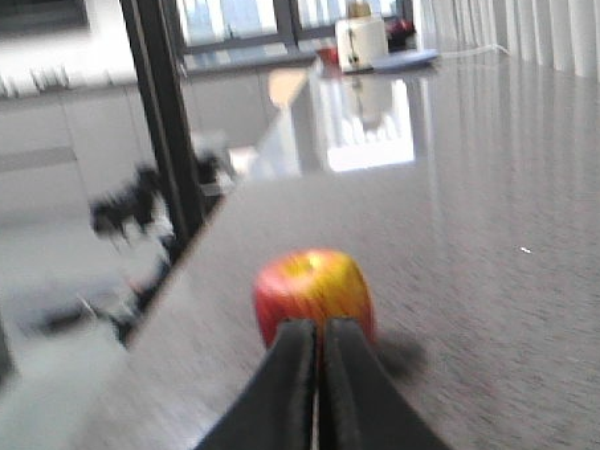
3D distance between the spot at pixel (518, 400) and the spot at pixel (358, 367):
0.265 m.
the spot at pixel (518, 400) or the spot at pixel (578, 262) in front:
The spot at pixel (518, 400).
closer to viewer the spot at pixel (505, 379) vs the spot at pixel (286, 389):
The spot at pixel (286, 389).
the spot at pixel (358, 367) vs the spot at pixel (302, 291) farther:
The spot at pixel (302, 291).
